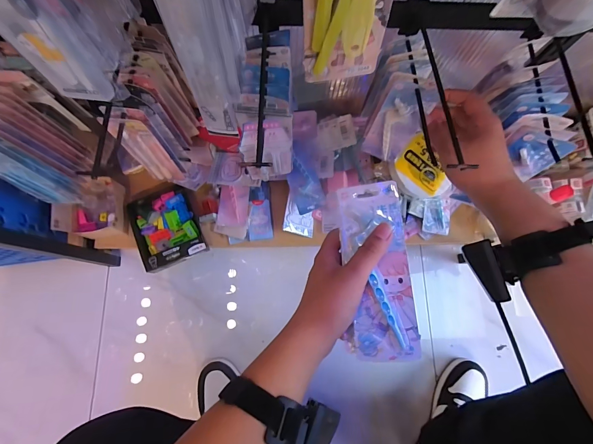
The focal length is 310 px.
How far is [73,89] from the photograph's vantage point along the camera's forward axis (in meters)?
0.260

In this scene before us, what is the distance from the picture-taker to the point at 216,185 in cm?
67.2

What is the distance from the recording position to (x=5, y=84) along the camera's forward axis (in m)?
0.393

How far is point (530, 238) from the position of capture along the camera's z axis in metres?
0.317

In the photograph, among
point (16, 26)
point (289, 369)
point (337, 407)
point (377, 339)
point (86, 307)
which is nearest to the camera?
point (16, 26)

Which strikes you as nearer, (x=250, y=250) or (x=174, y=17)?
(x=174, y=17)

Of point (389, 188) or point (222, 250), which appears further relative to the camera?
point (222, 250)

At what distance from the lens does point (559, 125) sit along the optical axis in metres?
0.397

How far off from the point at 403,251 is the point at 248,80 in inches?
11.70

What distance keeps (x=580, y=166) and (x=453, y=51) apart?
0.396 metres

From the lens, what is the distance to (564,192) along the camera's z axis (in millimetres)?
627

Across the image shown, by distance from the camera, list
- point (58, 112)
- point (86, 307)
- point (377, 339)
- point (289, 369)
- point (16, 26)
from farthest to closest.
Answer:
1. point (86, 307)
2. point (58, 112)
3. point (377, 339)
4. point (289, 369)
5. point (16, 26)

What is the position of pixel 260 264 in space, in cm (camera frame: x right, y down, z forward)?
(-9.6, 11.3, 81.5)

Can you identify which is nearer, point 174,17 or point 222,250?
point 174,17

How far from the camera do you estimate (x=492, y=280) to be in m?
0.344

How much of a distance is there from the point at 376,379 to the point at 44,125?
0.798 metres

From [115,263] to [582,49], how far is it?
116.3cm

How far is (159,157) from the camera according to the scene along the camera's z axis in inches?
17.93

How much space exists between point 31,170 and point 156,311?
0.424 meters

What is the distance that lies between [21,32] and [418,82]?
0.407 metres

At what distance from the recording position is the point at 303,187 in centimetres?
64.6

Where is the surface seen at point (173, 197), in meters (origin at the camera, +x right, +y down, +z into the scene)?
(-0.271, -0.054, 0.677)

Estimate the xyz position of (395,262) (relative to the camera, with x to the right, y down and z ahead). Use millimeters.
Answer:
(103, 42, 320)
